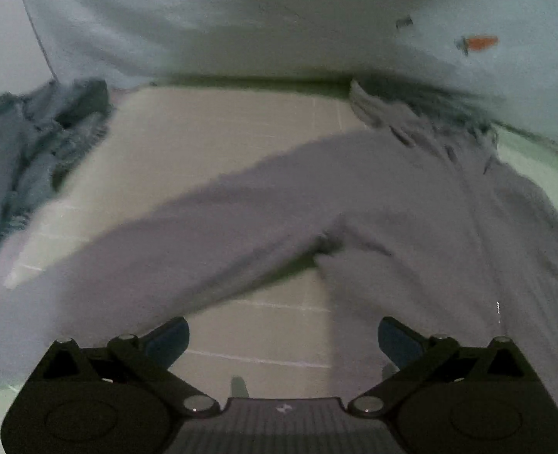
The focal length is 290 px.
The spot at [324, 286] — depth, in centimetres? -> 23.5
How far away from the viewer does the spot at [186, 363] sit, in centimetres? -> 19.4
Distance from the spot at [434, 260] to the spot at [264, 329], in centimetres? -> 16.6
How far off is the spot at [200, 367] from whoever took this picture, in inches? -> 7.6
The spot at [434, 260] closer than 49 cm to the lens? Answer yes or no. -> Yes
